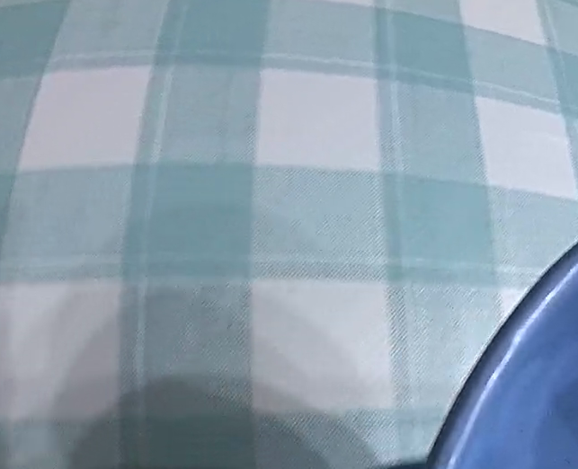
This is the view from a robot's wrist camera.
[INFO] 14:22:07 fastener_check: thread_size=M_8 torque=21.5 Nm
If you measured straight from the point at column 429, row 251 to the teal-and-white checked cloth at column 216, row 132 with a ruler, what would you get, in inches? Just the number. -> 5.9
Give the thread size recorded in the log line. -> The thread size recorded is M_8.
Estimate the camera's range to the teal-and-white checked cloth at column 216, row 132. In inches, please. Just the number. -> 13.4
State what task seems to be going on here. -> No clear task can be made out, though the camera may be moving near a blue object on a checked cloth.
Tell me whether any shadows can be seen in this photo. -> Yes, there are shadows.
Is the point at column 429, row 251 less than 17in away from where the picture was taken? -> Yes
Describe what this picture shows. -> A teal-and-white checked cloth fills most of the view, with shadows falling on it and part of a blue object with a curved, dark-edged rim at the lower right.
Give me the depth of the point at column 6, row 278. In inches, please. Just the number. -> 11.4
